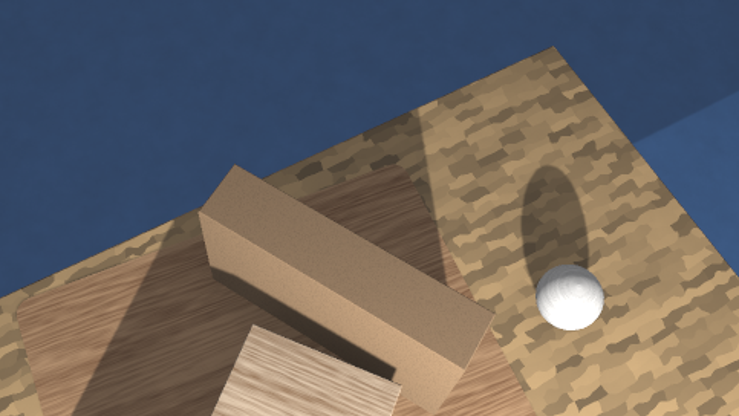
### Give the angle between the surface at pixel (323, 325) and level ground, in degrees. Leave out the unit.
90

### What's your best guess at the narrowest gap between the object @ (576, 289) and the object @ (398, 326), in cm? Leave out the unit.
8.1

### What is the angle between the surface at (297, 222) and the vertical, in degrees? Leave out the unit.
90

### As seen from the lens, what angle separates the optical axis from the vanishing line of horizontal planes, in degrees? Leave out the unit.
65

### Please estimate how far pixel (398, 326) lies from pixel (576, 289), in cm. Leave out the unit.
19.6

